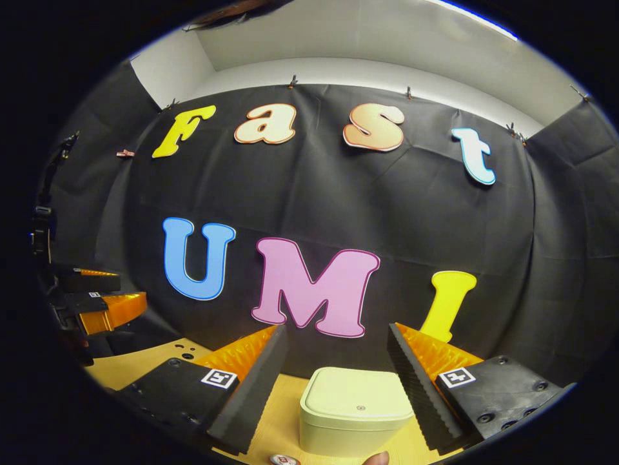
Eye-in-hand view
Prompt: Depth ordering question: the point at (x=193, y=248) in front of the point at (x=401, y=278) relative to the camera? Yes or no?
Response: no

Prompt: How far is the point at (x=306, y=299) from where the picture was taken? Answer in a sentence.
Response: In camera coordinates, the point at (x=306, y=299) has a depth of 551 mm.

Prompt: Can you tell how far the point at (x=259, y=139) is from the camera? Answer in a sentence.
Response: From the lens, the point at (x=259, y=139) is about 631 mm away.

